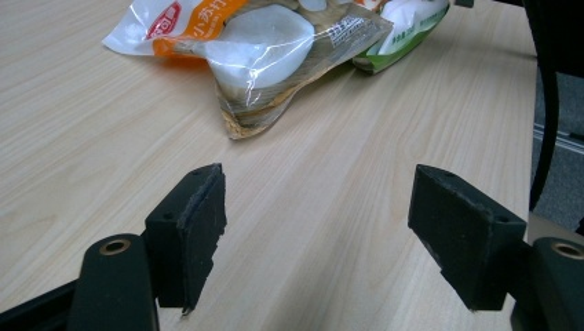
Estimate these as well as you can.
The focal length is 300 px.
| line length the spot at pixel (347,237) to the bag at (276,47) (centimeters) | 13.6 |
| distance from the spot at pixel (283,135) to the spot at pixel (97,19) (centimeters) | 25.2 |
| the bag at (276,47) distance to camera (centimeters) | 20.8 |
